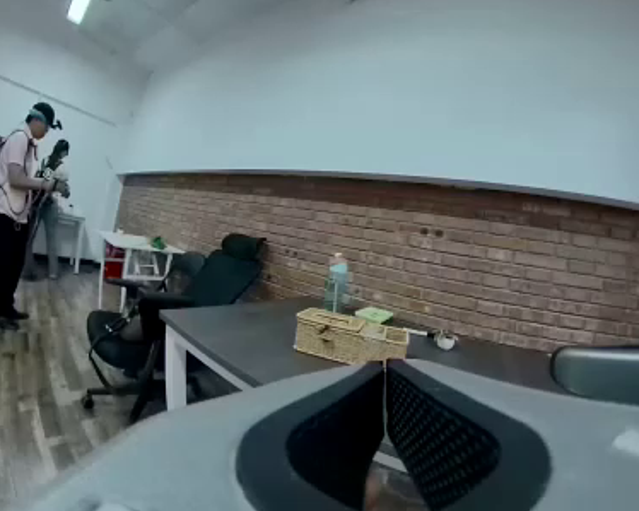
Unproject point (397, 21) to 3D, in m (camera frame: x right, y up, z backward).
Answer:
(0.378, 1.410, -1.145)

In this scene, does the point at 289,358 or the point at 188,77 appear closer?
the point at 289,358

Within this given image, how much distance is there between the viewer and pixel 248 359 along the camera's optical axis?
24.89 inches

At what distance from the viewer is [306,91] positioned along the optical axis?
4.832ft

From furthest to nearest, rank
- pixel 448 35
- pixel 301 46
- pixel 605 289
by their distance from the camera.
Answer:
pixel 301 46 → pixel 448 35 → pixel 605 289

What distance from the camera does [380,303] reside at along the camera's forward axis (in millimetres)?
1252

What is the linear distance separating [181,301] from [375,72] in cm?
148.9

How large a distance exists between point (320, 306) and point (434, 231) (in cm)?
66.2

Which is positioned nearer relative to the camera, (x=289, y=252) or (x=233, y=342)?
(x=233, y=342)

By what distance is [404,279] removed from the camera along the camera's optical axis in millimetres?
1189

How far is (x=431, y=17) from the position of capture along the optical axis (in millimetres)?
1021

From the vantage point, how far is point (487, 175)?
86.8 centimetres

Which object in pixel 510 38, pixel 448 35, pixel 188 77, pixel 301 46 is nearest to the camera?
pixel 510 38

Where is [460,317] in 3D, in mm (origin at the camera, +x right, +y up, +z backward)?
(616, -291, -1024)

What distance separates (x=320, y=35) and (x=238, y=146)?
3.215ft

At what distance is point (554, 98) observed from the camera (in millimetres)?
682

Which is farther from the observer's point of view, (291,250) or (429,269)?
(291,250)

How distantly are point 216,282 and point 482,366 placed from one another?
4.739 ft

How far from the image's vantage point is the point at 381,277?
1.257 m

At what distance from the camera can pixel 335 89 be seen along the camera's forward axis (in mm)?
1345

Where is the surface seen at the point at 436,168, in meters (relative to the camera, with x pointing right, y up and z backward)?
(0.497, 0.384, -0.997)

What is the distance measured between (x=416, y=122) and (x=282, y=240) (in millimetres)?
1040

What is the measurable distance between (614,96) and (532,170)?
575mm
